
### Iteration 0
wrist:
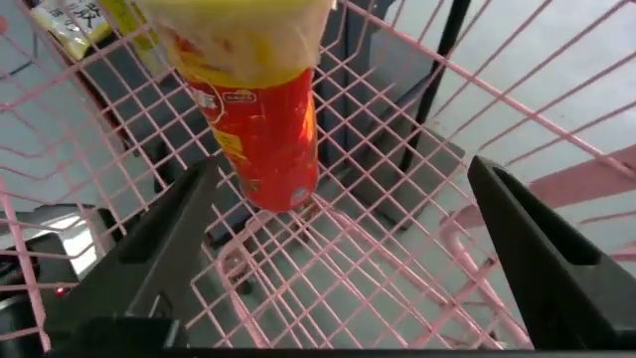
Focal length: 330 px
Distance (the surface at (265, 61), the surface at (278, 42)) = 0.9 cm
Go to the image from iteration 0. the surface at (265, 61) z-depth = 11.7 cm

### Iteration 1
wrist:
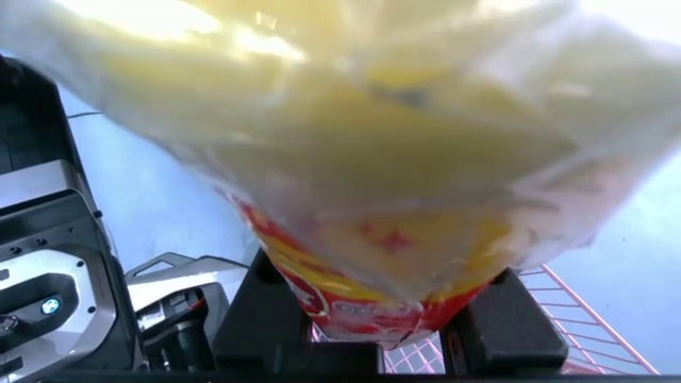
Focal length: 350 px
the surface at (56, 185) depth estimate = 45.2 cm

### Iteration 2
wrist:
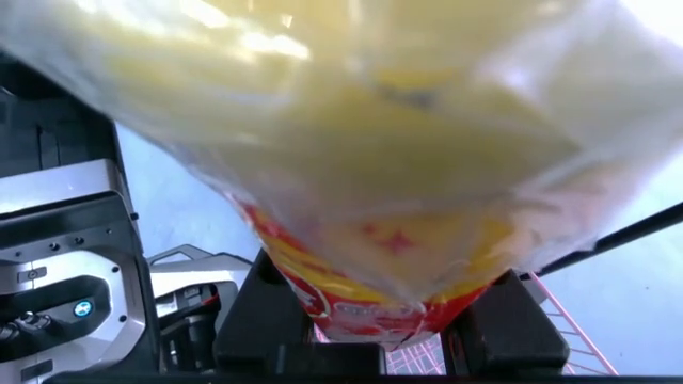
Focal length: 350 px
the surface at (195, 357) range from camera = 88.6 cm
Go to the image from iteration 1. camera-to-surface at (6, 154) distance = 45.5 cm
